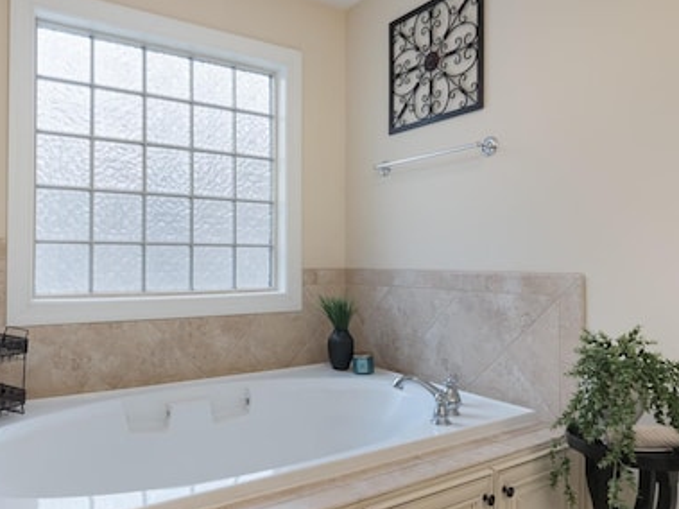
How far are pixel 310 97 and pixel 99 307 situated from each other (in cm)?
155

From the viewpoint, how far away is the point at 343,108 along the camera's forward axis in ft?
9.38

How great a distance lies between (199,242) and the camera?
243cm

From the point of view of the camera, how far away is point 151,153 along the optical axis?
2304mm

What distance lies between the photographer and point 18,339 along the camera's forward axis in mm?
1680

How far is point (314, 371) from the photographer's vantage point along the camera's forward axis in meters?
2.50

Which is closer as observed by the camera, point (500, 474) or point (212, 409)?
point (500, 474)

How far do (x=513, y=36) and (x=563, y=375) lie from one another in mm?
1319

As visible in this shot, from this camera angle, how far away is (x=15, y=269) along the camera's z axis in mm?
1839

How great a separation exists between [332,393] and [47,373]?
1.21 metres

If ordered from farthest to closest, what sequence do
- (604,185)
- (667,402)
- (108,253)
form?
(108,253) → (604,185) → (667,402)

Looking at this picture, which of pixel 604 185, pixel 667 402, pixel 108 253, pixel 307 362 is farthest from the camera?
pixel 307 362

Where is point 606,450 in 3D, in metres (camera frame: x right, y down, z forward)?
(0.71, 0.53, 1.42)

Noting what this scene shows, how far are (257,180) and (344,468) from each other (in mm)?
1677

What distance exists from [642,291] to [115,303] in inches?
77.8

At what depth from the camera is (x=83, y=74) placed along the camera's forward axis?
2.13m

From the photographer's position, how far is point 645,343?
1539 millimetres

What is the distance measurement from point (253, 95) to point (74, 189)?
105 centimetres

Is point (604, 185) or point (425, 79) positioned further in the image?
point (425, 79)

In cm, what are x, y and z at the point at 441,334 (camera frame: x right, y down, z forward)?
(45, 37, 232)

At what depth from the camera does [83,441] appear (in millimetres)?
1707

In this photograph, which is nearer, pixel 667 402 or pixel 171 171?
pixel 667 402

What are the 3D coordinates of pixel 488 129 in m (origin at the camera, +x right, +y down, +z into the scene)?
(0.60, -0.51, 2.15)
